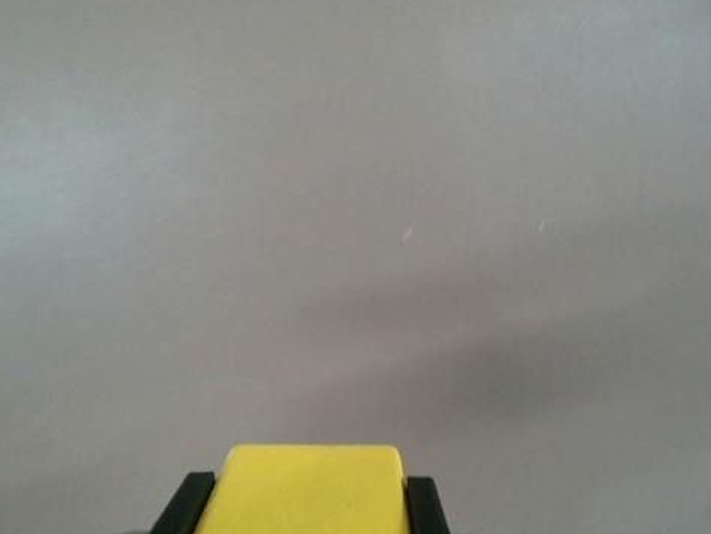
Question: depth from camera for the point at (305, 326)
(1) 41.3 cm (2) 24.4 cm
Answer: (1)

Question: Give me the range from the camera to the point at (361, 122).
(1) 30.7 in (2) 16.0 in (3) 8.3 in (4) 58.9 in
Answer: (2)

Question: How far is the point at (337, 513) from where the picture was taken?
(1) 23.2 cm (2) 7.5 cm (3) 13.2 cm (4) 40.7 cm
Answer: (3)

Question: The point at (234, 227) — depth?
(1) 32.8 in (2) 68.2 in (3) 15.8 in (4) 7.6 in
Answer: (3)

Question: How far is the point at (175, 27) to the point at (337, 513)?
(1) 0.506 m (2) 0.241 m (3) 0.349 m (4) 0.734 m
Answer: (3)

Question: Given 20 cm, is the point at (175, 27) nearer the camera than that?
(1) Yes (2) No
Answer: (2)

